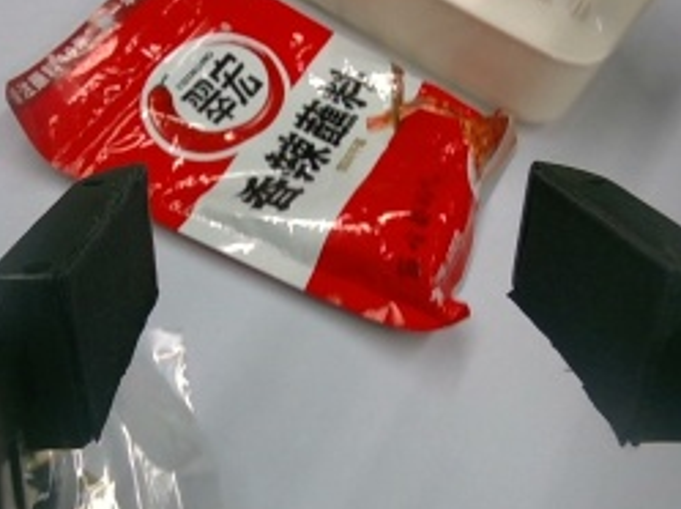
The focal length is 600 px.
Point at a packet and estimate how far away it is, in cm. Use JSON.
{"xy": [318, 157], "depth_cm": 27.9}
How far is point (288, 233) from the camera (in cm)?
24.5
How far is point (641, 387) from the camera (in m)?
0.078
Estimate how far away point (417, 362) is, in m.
0.237
